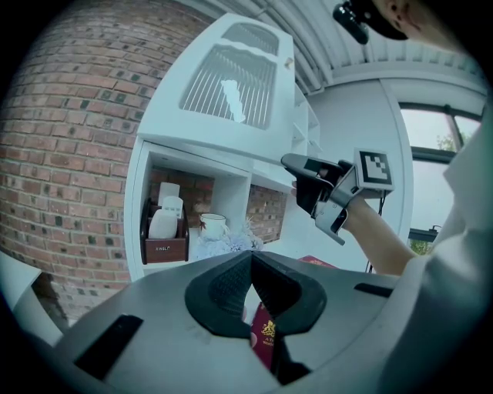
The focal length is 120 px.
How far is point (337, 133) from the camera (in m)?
0.933
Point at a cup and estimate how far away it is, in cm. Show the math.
Position in the image: (212, 225)
Edge pixels: (201, 226), (227, 226)
Span in pixels = 227 − 201 = 26 px
Physical span ≈ 7.4 cm
Distance = focal length × physical span ÷ span in pixels = 120 × 7.4 ÷ 26 = 34.2 cm
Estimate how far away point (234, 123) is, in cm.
19.2
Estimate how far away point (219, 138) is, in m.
0.186
